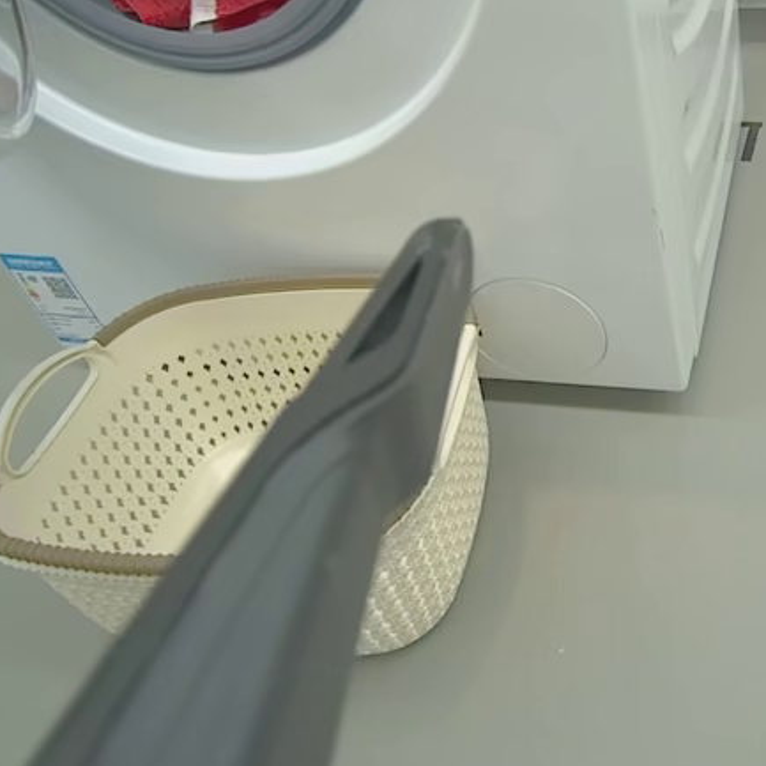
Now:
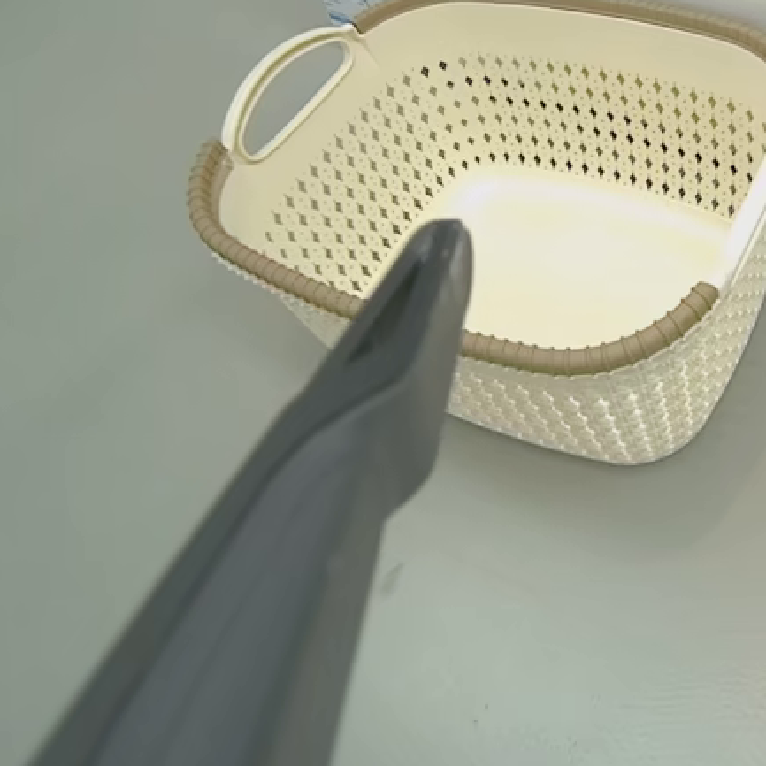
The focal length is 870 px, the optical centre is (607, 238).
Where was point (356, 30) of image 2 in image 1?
[99, 345]
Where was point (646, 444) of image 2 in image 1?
[407, 620]
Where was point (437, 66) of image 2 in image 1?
[176, 360]
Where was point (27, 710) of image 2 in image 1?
out of view
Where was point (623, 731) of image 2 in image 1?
out of view
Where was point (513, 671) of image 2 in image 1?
out of view
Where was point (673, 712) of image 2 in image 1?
out of view
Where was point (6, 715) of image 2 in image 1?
out of view
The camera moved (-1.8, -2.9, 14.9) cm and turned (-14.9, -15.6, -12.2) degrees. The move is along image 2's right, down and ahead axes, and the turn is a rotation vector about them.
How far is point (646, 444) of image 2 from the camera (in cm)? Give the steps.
Same point in image 1: (407, 620)
Lens distortion: small
Corrected for the turn = (407, 620) rotated by (14.9, 15.6, 12.2) degrees = (607, 345)
Shift in y = 345 - 444 = -99 px
Pixels from centre = 345 - 238 = 107 px
Depth = (focal length * move down - pixels from centre * move ahead) / shift = (870 * (-2.9) - 107 * 14.9) / (-99) = (-2523 - 1594.3) / (-99) = -4117.3 / (-99) = 41.6 cm
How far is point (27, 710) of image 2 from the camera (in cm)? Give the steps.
Same point in image 1: out of view, so can't triangulate
Estimated depth ≈ 40.4 cm
